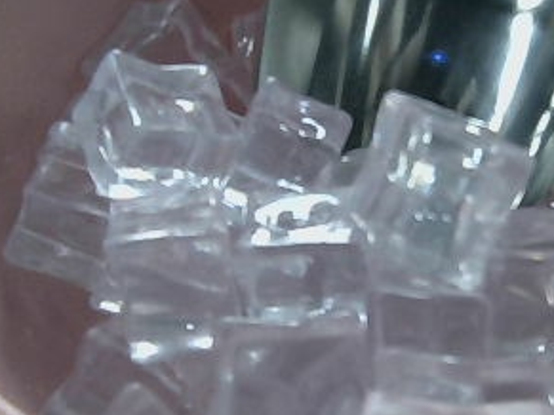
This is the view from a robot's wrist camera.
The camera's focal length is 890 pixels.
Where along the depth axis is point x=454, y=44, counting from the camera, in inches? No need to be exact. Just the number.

7

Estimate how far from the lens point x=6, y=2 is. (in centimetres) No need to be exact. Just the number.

19

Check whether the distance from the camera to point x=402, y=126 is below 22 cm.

Yes

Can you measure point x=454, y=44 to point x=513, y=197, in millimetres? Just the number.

33

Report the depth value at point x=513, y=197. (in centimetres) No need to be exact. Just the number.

17

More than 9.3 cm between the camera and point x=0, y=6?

Yes

